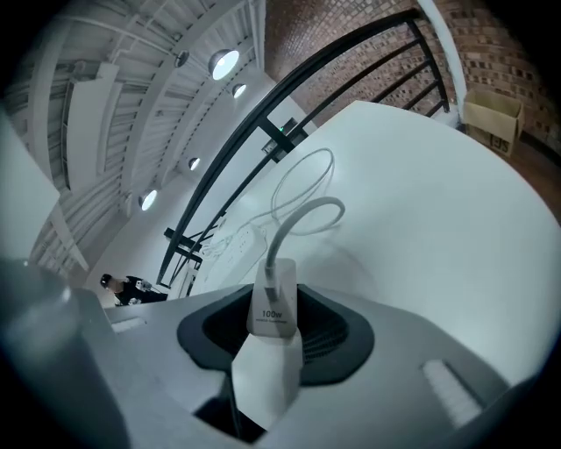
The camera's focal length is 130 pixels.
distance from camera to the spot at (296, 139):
484 cm
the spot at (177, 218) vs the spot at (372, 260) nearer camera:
the spot at (372, 260)
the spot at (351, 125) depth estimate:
23 cm
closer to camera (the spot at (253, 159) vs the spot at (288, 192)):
the spot at (288, 192)
